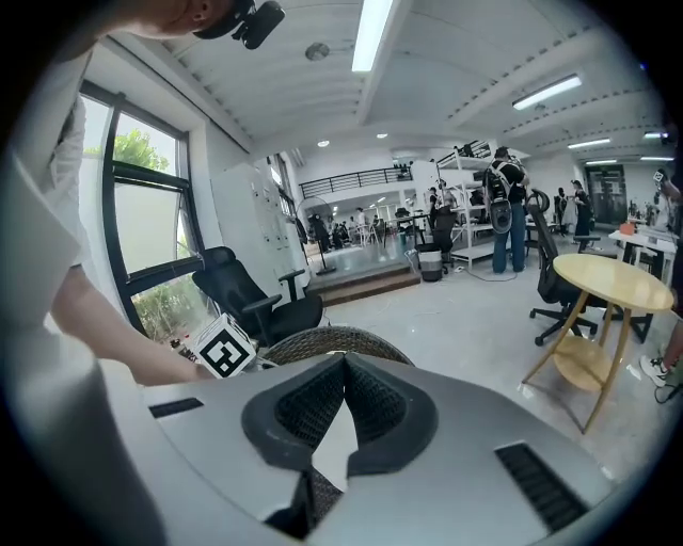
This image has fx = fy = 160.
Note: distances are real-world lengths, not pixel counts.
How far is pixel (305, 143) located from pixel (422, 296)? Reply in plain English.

Just about 2.92 m.

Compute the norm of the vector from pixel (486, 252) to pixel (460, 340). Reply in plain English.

I'd say 2.41 m.

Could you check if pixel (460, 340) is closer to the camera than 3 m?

Yes

